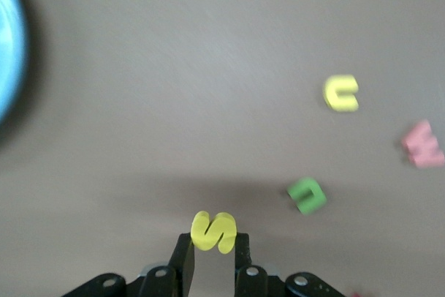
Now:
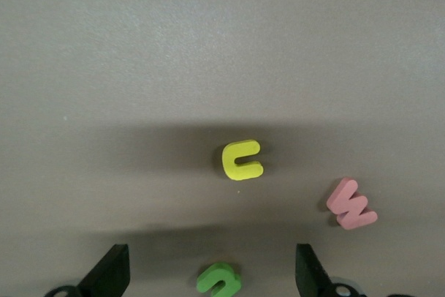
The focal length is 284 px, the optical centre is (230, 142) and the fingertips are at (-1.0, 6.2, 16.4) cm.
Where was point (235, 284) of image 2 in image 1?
[321, 196]
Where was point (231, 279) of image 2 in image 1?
[320, 191]
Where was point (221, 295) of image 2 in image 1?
[309, 204]
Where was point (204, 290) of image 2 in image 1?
[294, 196]
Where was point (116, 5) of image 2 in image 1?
out of view
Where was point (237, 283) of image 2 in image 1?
[323, 196]
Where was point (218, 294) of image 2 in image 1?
[306, 202]
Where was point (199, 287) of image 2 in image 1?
[290, 193]
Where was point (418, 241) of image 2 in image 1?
out of view
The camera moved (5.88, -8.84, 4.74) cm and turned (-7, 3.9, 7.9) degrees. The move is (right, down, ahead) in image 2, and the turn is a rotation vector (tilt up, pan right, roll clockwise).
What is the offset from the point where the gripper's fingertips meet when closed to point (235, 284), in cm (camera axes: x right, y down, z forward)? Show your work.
In image 1: (321, 196)
Lens distortion: small
Corrected for the turn = (321, 196) rotated by (7, -3.9, -7.9) degrees = (303, 149)
Shift in y = 149 − 284 = -135 px
Pixels from centre = 149 − 142 = 7 px
Depth = (focal length × move down − pixels from centre × move ahead) ÷ shift = (284 × (-8.84) − 7 × 4.74) ÷ (-135) = (-2510.56 − 33.18) ÷ (-135) = -2543.74 ÷ (-135) = 18.8 cm
Right of the camera = (x − centre x) × depth ÷ focal length = (235 − 230) × 18.8 ÷ 284 = 0.3 cm
Down from the camera = (y − centre y) × depth ÷ focal length = (284 − 142) × 18.8 ÷ 284 = 9.4 cm
Offset = (right, down, depth) − fingertips = (0.3, 9.4, 18.8) − (-1.0, 6.2, 16.4) = (1.3, 3.2, 2.4) cm
Between the fingers? no
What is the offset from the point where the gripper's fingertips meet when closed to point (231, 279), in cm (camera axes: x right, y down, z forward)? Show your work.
In image 1: (320, 191)
Lens distortion: small
Corrected for the turn = (320, 191) rotated by (7, -3.9, -7.9) degrees = (302, 144)
Shift in y = 144 − 279 = -135 px
Pixels from centre = 144 − 142 = 2 px
Depth = (focal length × move down − pixels from centre × move ahead) ÷ shift = (284 × (-8.84) − 2 × 4.74) ÷ (-135) = (-2510.56 − 9.48) ÷ (-135) = -2520.04 ÷ (-135) = 18.7 cm
Right of the camera = (x − centre x) × depth ÷ focal length = (231 − 230) × 18.7 ÷ 284 = 0.1 cm
Down from the camera = (y − centre y) × depth ÷ focal length = (279 − 142) × 18.7 ÷ 284 = 9.0 cm
Offset = (right, down, depth) − fingertips = (0.1, 9.0, 18.7) − (-1.0, 6.2, 16.4) = (1.1, 2.8, 2.3) cm
Between the fingers? no
